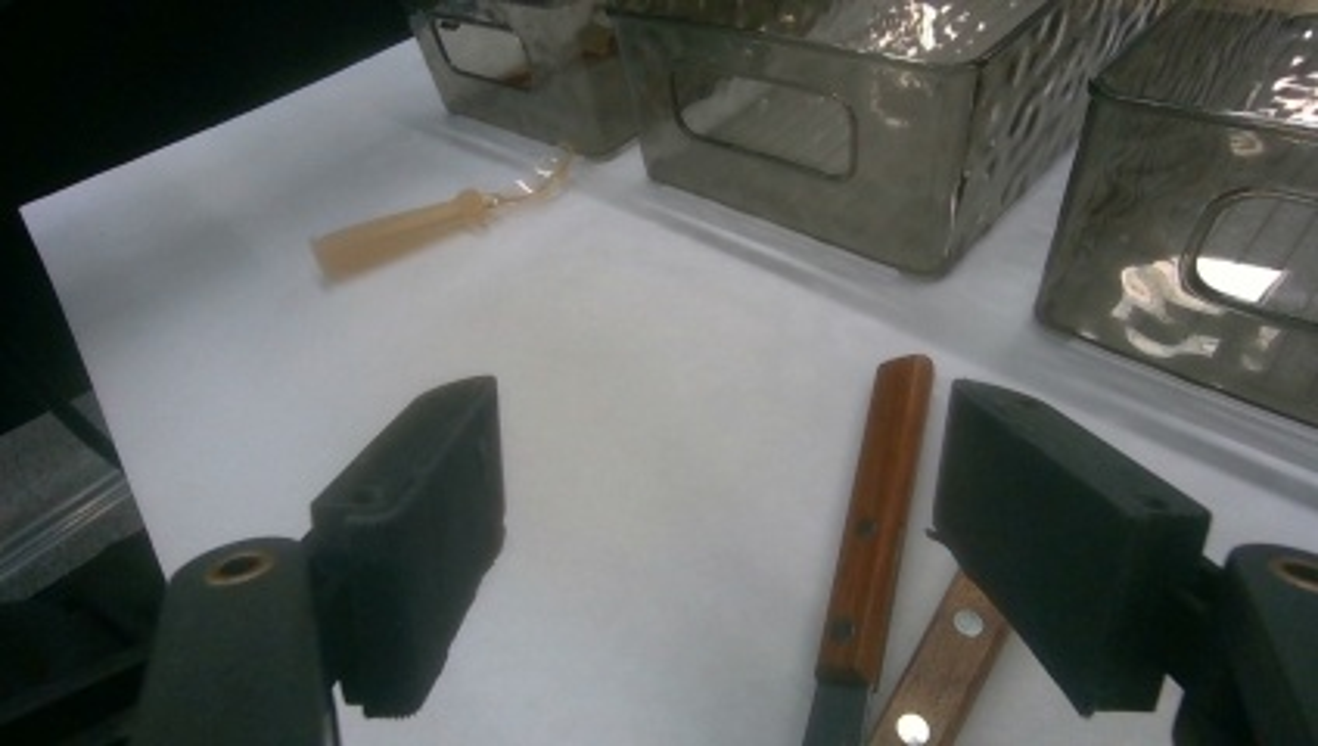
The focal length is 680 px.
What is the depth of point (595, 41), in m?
0.301
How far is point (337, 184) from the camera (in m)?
0.373
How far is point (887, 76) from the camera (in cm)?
19.7
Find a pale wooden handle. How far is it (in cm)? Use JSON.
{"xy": [418, 231], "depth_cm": 31.5}
